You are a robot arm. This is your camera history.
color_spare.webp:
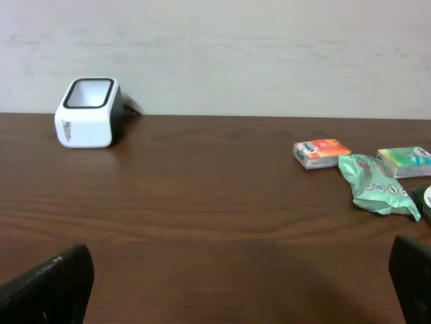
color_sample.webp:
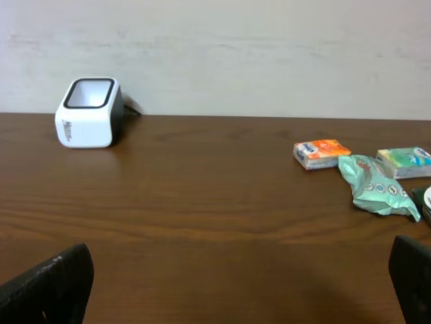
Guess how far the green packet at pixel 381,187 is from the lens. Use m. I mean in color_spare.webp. Approx. 0.355 meters.
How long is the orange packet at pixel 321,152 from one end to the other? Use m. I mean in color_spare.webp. Approx. 0.085 meters.
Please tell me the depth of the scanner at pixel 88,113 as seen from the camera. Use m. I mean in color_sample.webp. Approx. 0.449 meters.
